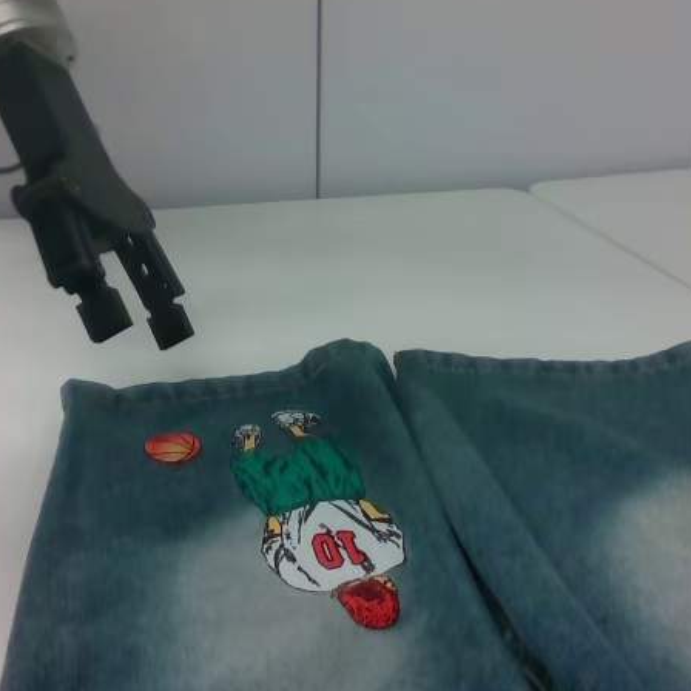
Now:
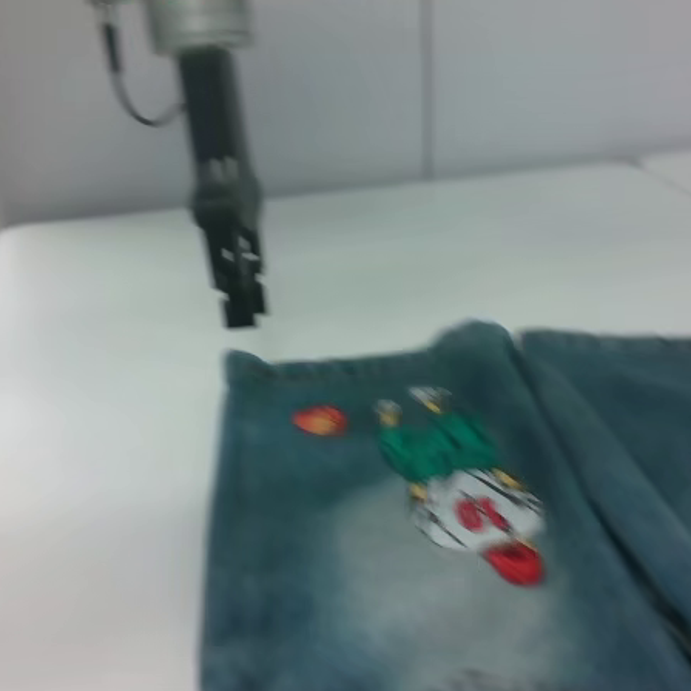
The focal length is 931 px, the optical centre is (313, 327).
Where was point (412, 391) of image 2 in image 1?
[277, 414]
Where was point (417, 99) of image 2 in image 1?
[305, 114]
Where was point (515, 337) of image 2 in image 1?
[391, 357]
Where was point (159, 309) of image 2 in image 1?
[12, 324]
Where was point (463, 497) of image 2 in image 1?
[323, 530]
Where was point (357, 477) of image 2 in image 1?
[207, 509]
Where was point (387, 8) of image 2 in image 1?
[274, 17]
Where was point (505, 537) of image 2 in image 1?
[363, 575]
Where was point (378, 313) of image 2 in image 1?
[251, 332]
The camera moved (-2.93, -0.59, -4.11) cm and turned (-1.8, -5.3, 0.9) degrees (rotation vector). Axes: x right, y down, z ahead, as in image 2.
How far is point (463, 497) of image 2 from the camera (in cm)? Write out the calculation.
In image 1: (323, 530)
Lens distortion: small
Without the rotation = (323, 530) rotated by (1.8, 5.3, -0.9) degrees = (412, 500)
Parallax in x = 412 − 463 = -51 px
Pixels from centre = 412 − 313 = 99 px
Depth = (focal length × move right − pixels from centre × move ahead) ÷ parallax = (931 × (-2.93) − 99 × (-4.11)) ÷ (-51) = (-2727.83 − (-406.89)) ÷ (-51) = -2320.94 ÷ (-51) = 45.5 cm
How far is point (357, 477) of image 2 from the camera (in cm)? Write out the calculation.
In image 1: (207, 509)
Lens distortion: small
Without the rotation = (207, 509) rotated by (1.8, 5.3, -0.9) degrees = (297, 479)
Parallax in x = 297 − 357 = -60 px
Pixels from centre = 297 − 313 = -16 px
Depth = (focal length × move right − pixels from centre × move ahead) ÷ parallax = (931 × (-2.93) − (-16) × (-4.11)) ÷ (-60) = (-2727.83 − 65.76) ÷ (-60) = -2793.59 ÷ (-60) = 46.6 cm
